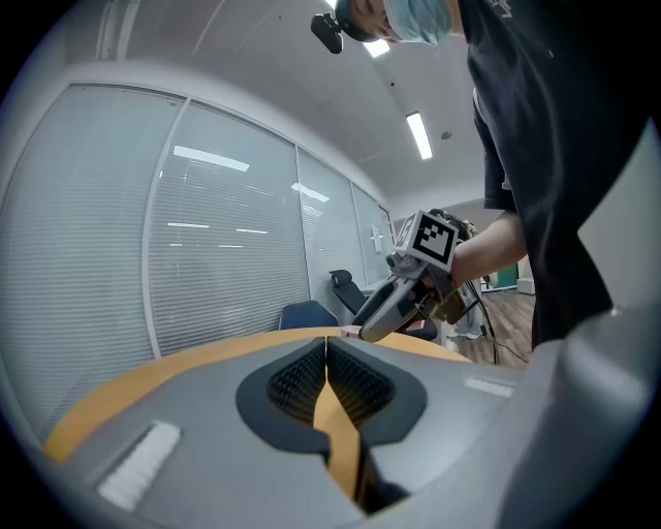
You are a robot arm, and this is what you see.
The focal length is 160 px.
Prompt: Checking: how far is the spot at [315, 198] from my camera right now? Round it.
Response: Relative to the camera, the spot at [315, 198] sits at a depth of 153 cm.

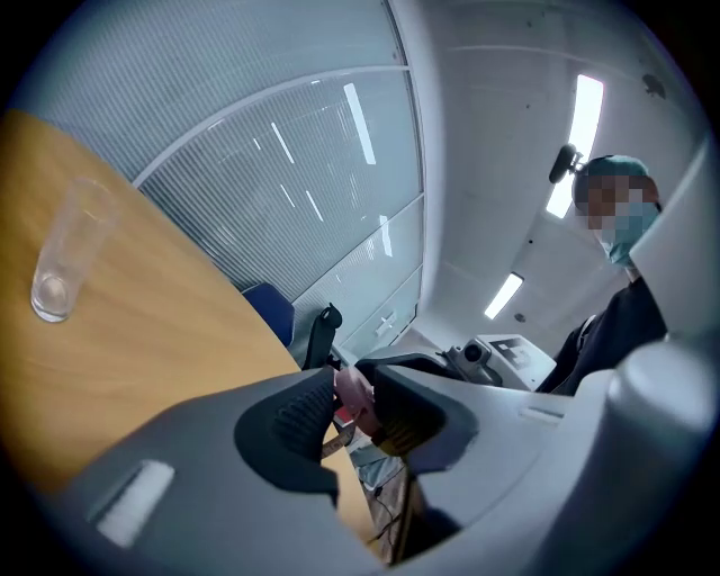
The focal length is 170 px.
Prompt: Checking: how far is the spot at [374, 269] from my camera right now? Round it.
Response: Relative to the camera, the spot at [374, 269] sits at a depth of 162 cm.

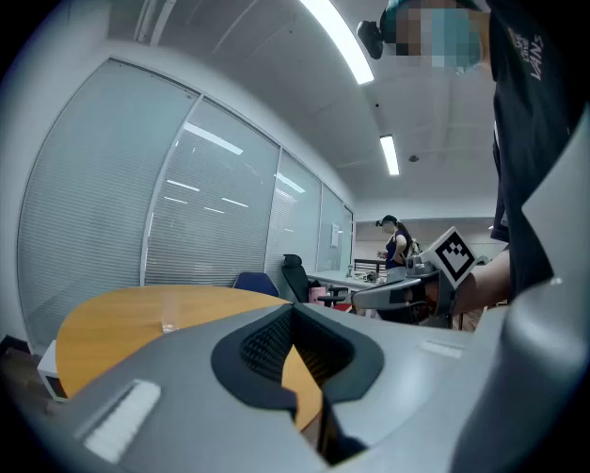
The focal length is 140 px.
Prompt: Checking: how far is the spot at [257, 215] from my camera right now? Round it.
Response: Relative to the camera, the spot at [257, 215] sits at a depth of 143 cm.

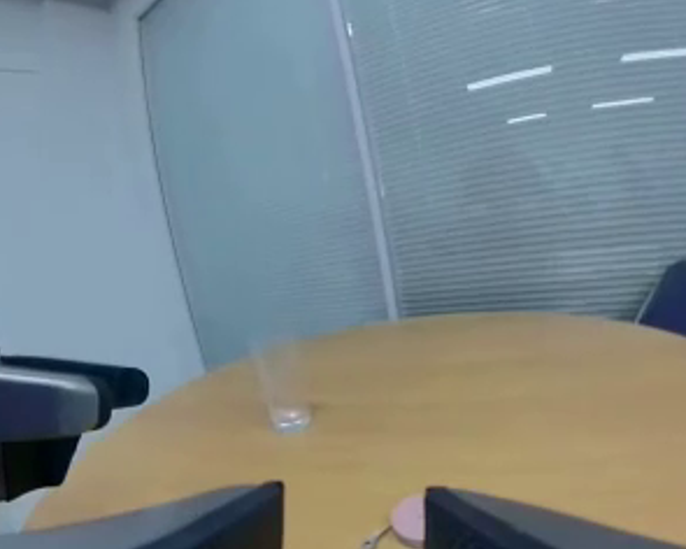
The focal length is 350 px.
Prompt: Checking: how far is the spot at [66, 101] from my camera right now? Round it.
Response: Relative to the camera, the spot at [66, 101] sits at a depth of 132 cm.

